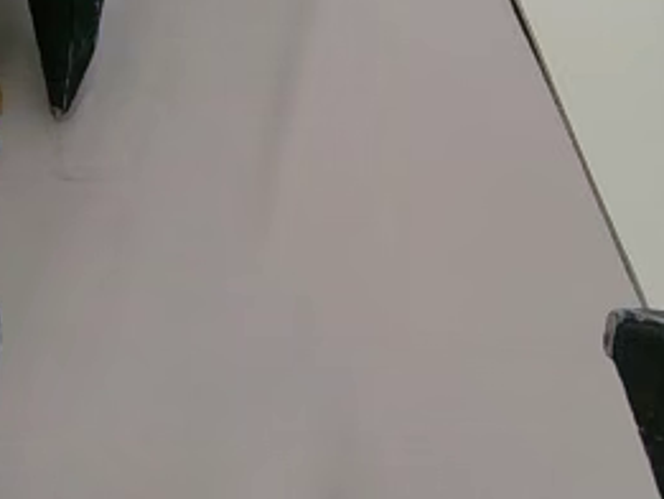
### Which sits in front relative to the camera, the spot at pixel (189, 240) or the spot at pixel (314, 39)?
spot at pixel (189, 240)

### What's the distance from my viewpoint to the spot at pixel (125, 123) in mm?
246

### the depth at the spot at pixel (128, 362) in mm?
219

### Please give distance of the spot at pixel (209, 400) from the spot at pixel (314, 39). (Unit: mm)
118

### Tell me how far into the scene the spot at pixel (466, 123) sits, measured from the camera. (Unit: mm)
313

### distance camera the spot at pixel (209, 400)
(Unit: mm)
225

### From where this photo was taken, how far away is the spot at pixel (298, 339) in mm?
245

